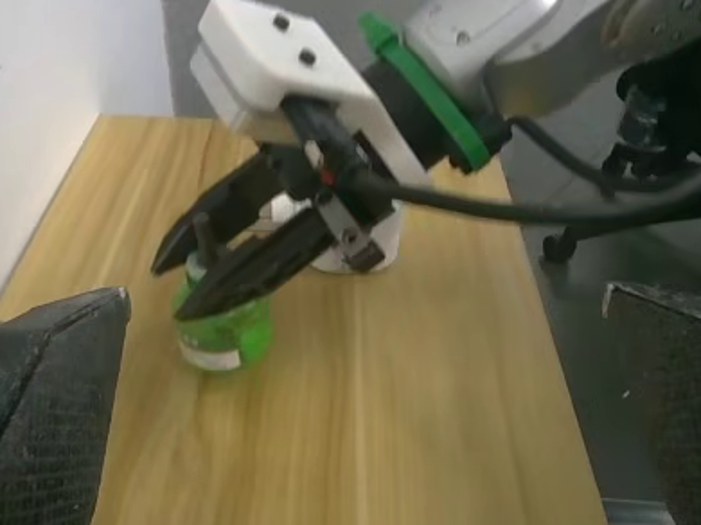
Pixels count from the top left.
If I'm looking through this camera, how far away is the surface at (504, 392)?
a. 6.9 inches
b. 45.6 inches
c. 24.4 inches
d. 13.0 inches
d. 13.0 inches
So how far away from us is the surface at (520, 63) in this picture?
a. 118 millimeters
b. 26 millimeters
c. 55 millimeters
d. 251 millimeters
d. 251 millimeters
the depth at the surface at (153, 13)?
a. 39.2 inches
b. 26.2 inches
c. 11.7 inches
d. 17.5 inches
b. 26.2 inches
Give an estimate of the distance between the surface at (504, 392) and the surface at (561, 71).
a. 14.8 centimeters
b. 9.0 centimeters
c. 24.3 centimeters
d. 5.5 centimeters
a. 14.8 centimeters
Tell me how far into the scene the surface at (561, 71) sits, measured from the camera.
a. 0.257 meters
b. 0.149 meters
a. 0.257 meters
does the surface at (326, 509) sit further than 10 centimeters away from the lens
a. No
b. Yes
b. Yes
